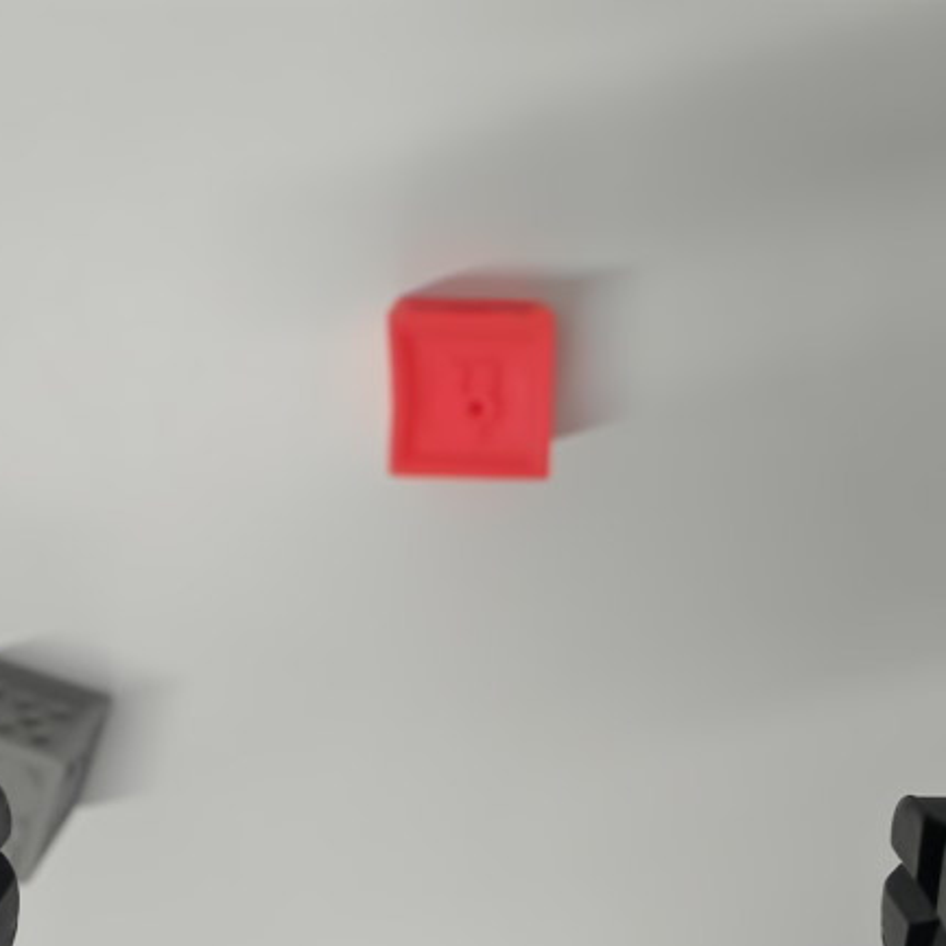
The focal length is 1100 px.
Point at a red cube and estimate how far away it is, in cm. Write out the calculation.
Location: (473, 359)
Opposite edges: (394, 386), (551, 390)
Span in the image = √((551 − 394)² + (390 − 386)²) = 157 px
Real span ≈ 5.1 cm
Depth = focal length × real span ÷ span in the image = 1100 × 5.1 ÷ 157 = 35.7 cm
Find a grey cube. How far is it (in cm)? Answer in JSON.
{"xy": [12, 726], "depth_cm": 40.5}
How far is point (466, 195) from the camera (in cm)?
38.9
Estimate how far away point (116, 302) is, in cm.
39.9
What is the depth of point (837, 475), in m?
0.418
